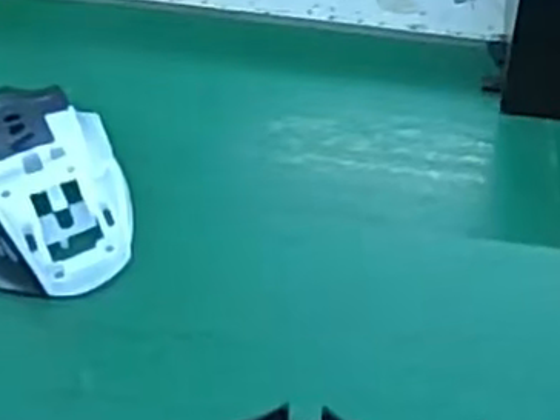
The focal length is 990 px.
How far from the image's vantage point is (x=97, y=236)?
1.430 feet

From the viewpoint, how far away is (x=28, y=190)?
0.431 m

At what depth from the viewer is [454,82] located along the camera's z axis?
1.620ft

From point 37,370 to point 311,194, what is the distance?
0.450 feet

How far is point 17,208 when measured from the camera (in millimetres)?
428

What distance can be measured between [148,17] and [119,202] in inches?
5.17

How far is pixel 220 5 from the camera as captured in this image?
534mm

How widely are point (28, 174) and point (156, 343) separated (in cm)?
9.0

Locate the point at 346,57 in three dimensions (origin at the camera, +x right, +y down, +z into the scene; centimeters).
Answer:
(3.4, -7.8, 50.6)

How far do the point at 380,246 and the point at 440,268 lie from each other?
2.8 centimetres

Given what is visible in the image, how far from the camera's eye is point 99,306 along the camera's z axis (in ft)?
1.410

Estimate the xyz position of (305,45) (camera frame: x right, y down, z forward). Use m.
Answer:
(0.013, -0.086, 0.513)

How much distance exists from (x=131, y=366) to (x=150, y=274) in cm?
4.3

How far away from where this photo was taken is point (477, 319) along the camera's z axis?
409mm

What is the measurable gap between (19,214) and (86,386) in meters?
0.077

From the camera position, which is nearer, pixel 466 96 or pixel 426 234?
pixel 426 234

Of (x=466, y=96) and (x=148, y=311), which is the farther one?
(x=466, y=96)

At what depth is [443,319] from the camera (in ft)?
1.349

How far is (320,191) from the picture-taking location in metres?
0.457

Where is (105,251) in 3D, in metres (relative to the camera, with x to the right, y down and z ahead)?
(-0.074, 0.017, 0.436)
